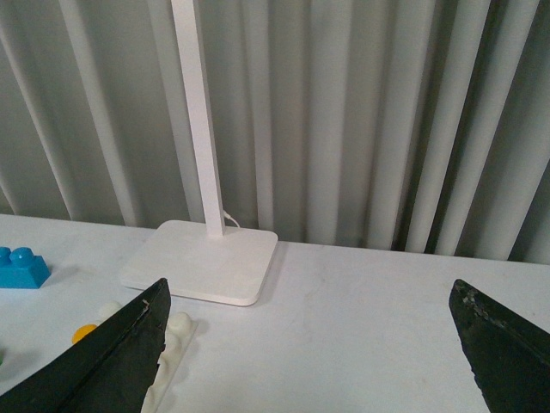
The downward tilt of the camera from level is 30°.
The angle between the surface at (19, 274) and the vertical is 0°.
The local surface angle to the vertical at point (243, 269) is 89°.
